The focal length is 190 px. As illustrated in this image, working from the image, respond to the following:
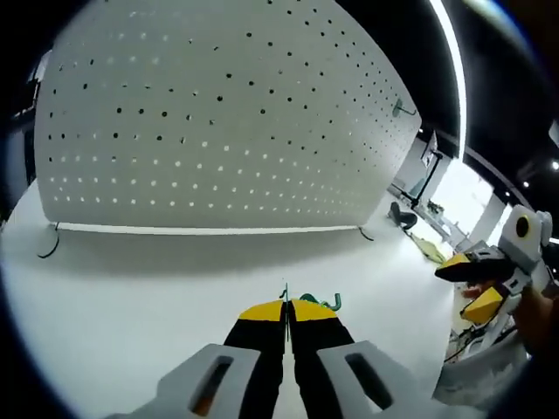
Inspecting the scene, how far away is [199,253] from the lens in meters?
0.215

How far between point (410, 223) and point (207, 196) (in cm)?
88.4

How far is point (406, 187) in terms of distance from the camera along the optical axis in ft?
13.229

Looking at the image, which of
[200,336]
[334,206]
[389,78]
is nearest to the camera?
[200,336]

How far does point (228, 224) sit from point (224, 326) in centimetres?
14.7

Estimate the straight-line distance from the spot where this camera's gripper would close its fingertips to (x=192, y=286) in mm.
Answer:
112

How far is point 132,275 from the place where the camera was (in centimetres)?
14.1

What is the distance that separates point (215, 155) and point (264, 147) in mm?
60

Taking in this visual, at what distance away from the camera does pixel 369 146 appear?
0.307 m

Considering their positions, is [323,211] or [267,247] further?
[323,211]

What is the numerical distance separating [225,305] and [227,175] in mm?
150

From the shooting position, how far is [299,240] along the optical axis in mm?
334

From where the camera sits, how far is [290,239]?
1.074ft

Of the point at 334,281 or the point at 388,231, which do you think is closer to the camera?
the point at 334,281

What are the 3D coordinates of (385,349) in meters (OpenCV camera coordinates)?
(0.147, 0.196, 0.182)

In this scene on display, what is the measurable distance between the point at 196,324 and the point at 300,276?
0.163 m

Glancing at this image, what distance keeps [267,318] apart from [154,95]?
0.656ft

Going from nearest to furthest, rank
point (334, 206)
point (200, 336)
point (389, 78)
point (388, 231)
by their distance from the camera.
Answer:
point (200, 336)
point (389, 78)
point (334, 206)
point (388, 231)

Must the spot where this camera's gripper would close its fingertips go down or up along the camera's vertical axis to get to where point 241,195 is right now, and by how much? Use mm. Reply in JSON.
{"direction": "up", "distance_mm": 76}

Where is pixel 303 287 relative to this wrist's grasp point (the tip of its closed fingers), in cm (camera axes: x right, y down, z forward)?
(3.0, 5.2, 11.8)

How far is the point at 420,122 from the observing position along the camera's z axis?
1.164ft

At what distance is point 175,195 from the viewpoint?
192 millimetres

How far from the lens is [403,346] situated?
0.192 m

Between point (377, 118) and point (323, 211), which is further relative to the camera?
point (323, 211)

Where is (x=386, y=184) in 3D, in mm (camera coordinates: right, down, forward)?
(279, -79, 443)

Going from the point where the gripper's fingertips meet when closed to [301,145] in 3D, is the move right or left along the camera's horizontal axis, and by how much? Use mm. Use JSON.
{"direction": "right", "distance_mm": 27}

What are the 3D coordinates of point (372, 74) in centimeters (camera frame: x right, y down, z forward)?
(14.0, -22.0, 20.5)
